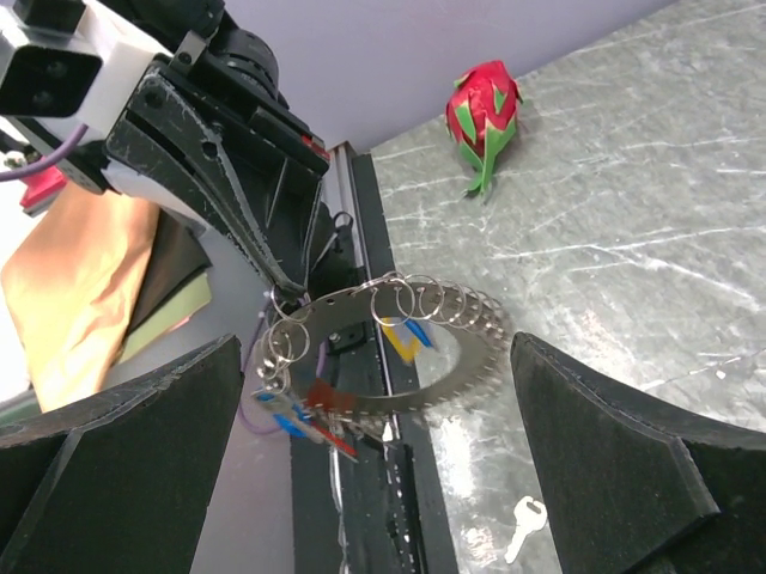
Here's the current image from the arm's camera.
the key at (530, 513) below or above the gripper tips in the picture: below
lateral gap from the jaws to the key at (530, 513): 0.120 m right
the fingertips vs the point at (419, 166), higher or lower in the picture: lower
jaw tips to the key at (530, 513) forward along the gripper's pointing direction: 0.021 m
